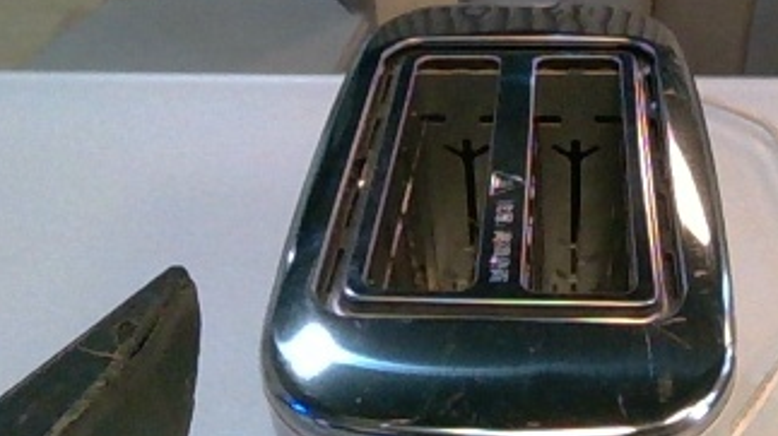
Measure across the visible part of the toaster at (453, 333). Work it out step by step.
True span ≈ 14.6 cm
Edges: (263, 333), (731, 333)
Apparent span = 731 - 263 = 468 px
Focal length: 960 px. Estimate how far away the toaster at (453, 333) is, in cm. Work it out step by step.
Distance = focal length × true span / apparent span = 960 × 14.6 / 468 = 29.9 cm
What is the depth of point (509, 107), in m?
0.405
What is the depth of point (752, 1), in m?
1.151
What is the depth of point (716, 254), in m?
0.327
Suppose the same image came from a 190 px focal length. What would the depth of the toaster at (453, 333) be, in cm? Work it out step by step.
Distance = focal length × true span / apparent span = 190 × 14.6 / 468 = 5.9 cm
